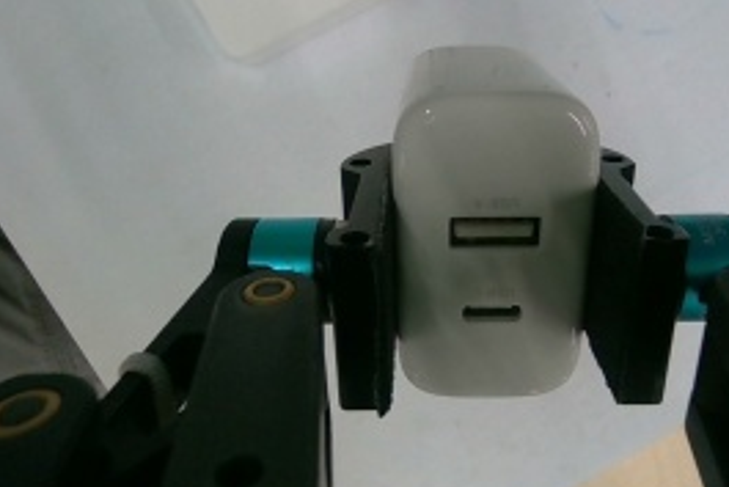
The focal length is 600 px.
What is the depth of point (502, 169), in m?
0.093
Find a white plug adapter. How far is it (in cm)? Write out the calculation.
Position in the image: (493, 149)
Edges: (397, 221), (590, 221)
Span in pixels = 590 - 397 = 193 px
Real span ≈ 3.1 cm
Depth = focal length * real span / span in pixels = 600 * 3.1 / 193 = 9.6 cm
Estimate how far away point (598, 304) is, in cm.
9.8
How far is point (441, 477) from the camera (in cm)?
31.2
